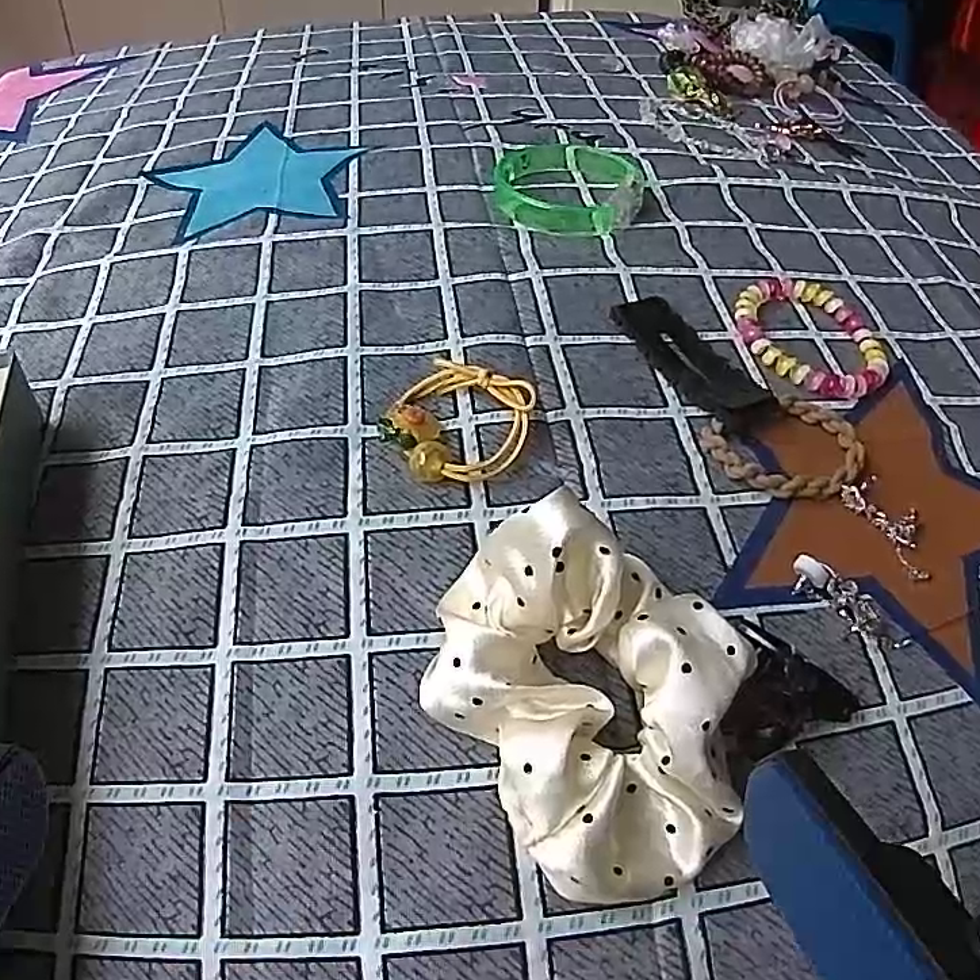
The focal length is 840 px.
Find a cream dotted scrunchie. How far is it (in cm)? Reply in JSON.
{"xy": [619, 825], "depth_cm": 18.0}
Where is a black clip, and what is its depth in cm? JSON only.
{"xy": [708, 385], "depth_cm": 29.2}
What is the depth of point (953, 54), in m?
1.24
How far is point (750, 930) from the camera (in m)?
0.17
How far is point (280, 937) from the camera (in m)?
0.18
